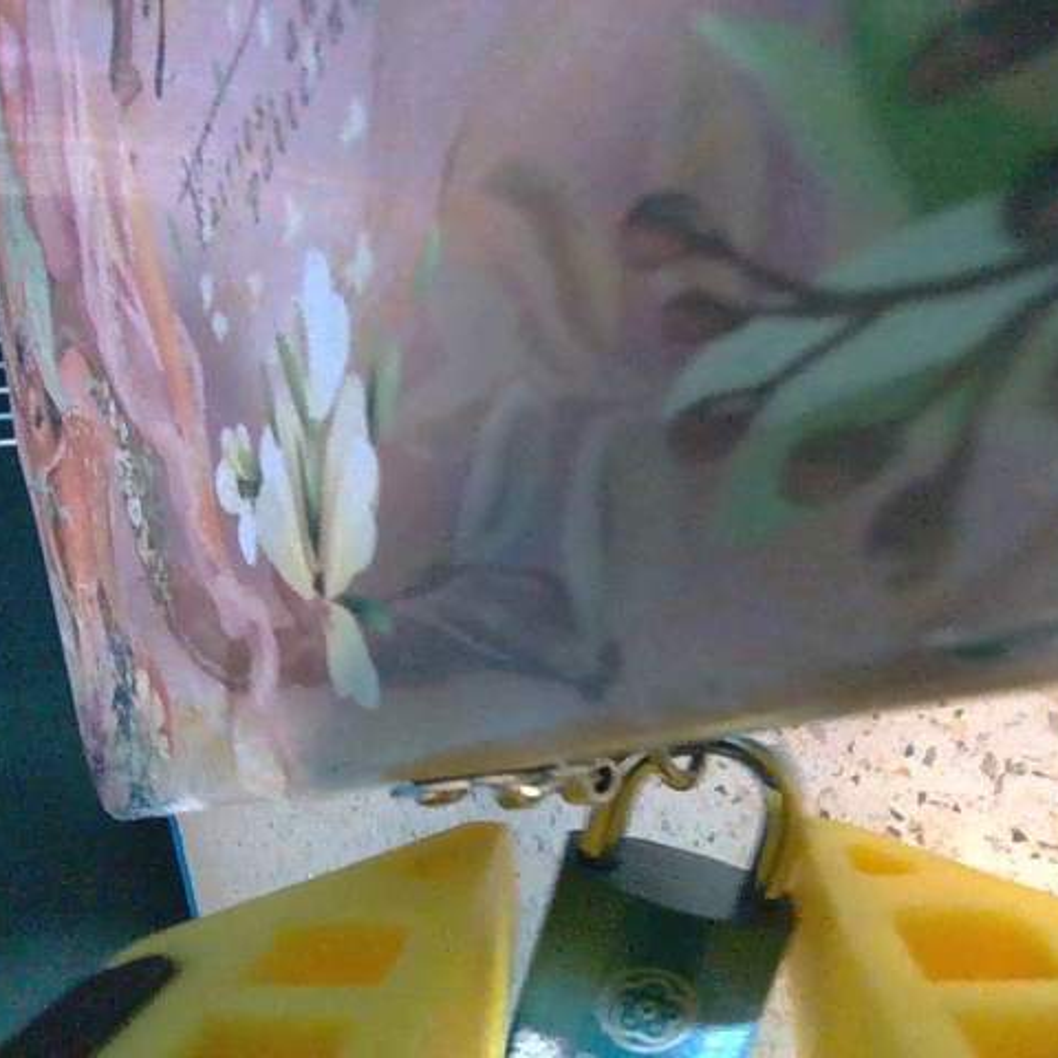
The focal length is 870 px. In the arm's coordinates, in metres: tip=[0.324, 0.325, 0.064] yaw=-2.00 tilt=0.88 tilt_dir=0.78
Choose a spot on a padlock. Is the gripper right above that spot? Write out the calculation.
Padlock: pixel (662, 942)
Spot straight below the gripper: (910, 725)
Gap right in the picture ≈ 0.013 m, ignoring height (the point only appears left of the landing spot because of the viewpoint)
Gap up in the picture ≈ 0.001 m
Picture right, in the arm's axes = (cos(yaw), sin(yaw)) = (cos(-2.00), sin(-2.00)) = (-0.416, -0.909)
Picture up, in the arm's axes = (-sin(yaw), cos(yaw)) = (0.909, -0.416)
Move = gap right × picture right + gap up × picture up = 0.013 × (-0.416, -0.909) + 0.001 × (0.909, -0.416) = (-0.004, -0.012) m
Target = tip + move = (0.324, 0.325) + (-0.004, -0.012) = (0.320, 0.313) m
Distance to move = √((-0.004)² + (-0.012)²) = 0.013 m
Lined up (within 0.02 m)? 0.013 < 0.02, so yes
